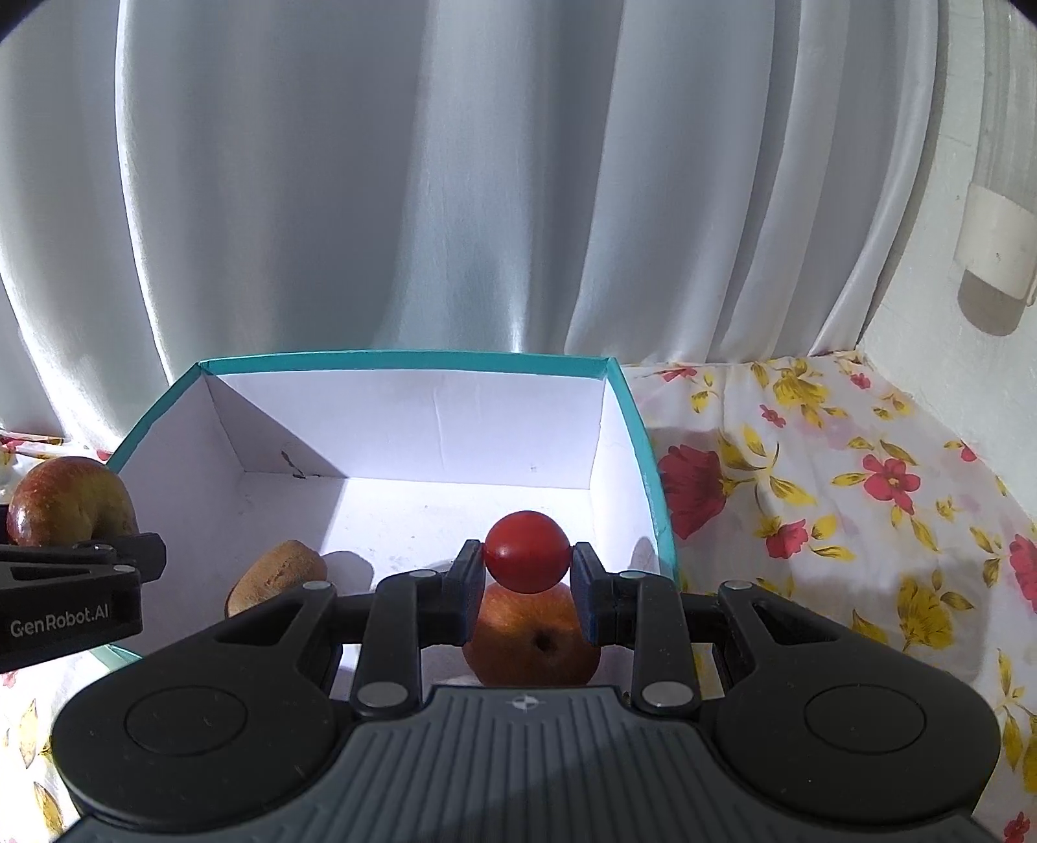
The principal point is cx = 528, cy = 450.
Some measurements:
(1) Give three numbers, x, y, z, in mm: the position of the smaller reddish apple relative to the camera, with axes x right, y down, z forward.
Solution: (5, 91, 206)
